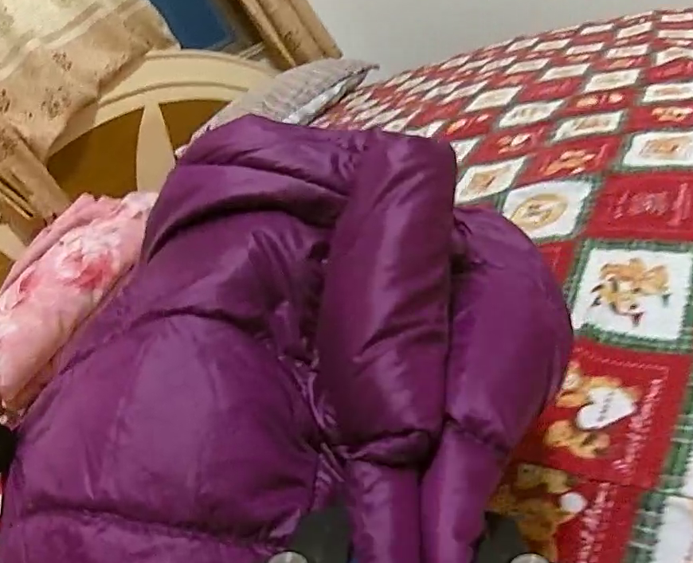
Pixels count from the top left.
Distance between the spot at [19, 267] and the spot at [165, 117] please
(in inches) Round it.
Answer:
26
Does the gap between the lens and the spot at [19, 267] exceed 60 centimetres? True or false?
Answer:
True.
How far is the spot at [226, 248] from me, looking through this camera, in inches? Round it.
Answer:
6
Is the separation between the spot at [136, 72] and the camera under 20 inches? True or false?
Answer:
False.
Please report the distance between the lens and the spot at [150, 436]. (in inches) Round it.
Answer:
5
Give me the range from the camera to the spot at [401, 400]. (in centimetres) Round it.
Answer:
10
